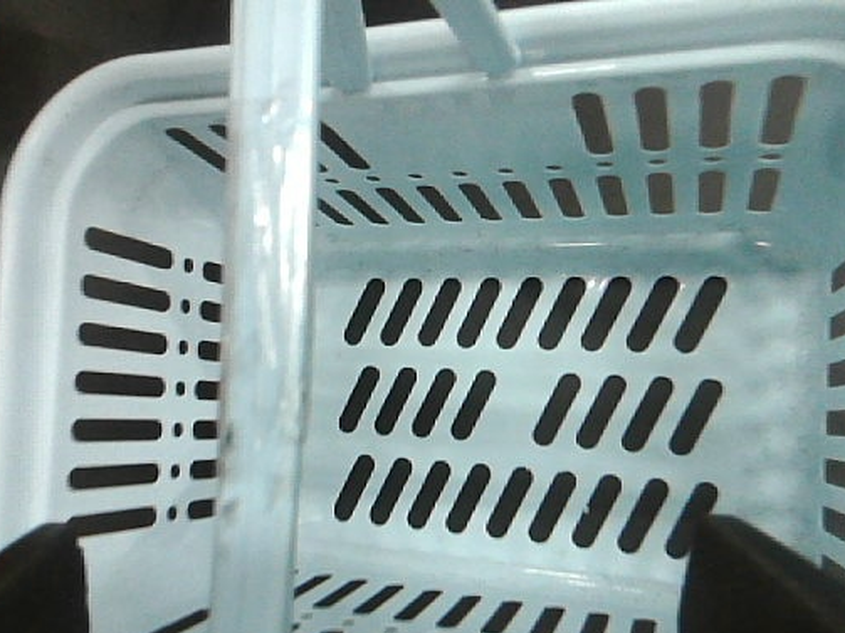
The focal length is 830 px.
Prompt: Robot self-check: advance 0.38m in gripper direction; still short of the basket at 615,292?
A: Yes
B: No
Response: B

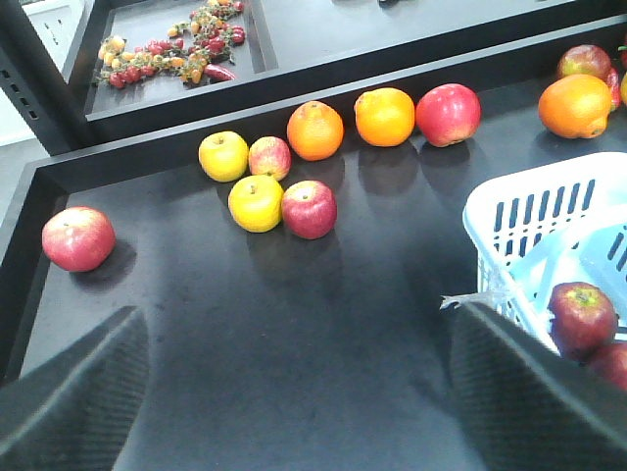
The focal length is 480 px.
Prompt: Robot self-check: advance 0.14m in gripper direction; still short of the basket at 550,242?
A: Yes
B: No
Response: A

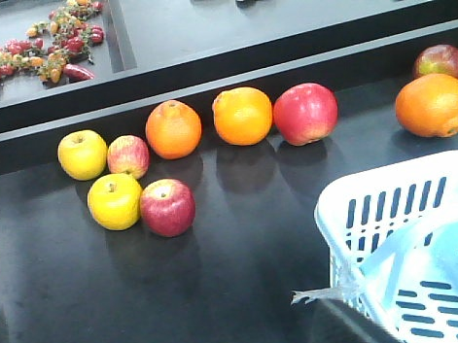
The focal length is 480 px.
Prompt: Robot self-check: advance 0.6m in gripper direction; still short of the basket at 391,272?
A: Yes
B: No
Response: B

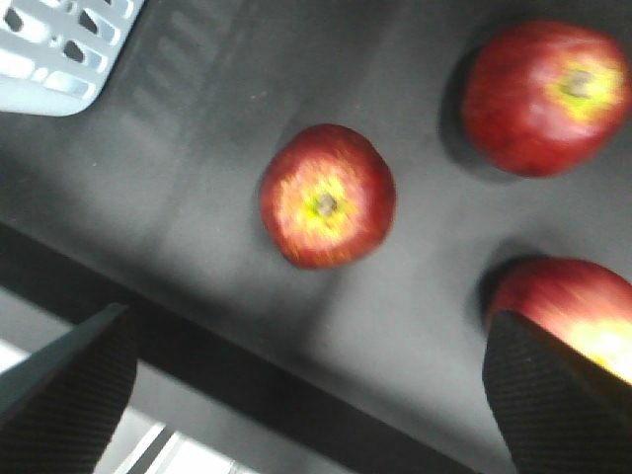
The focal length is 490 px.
Prompt: Robot self-check: advance 0.3m in gripper direction; still short of the basket at 60,44?
A: Yes
B: No
Response: B

